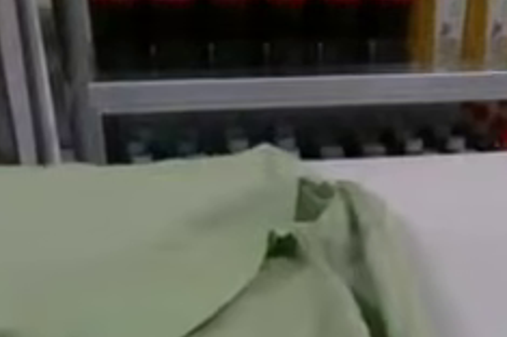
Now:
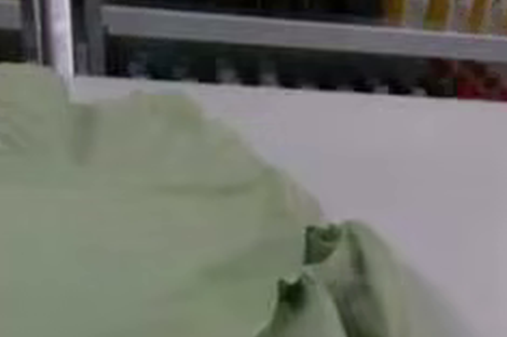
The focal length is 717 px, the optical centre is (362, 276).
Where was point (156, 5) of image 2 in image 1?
[150, 76]
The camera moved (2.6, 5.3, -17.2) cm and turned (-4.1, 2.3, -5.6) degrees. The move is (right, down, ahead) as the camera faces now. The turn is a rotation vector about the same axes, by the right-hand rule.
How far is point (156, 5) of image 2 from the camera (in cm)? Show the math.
Match in image 1: (150, 76)
Lens distortion: small
Without the rotation = (150, 76) rotated by (4.1, -2.3, 5.6) degrees = (137, -5)
Disparity in x = 137 - 156 = -19 px
Pixels from centre = 137 - 362 = -225 px
Depth = (focal length * move right - pixels from centre * move ahead) / disparity = (717 * 2.6 - (-225) * (-17.2)) / (-19) = (1864.2 - 3870) / (-19) = -2005.8 / (-19) = 105.6 cm
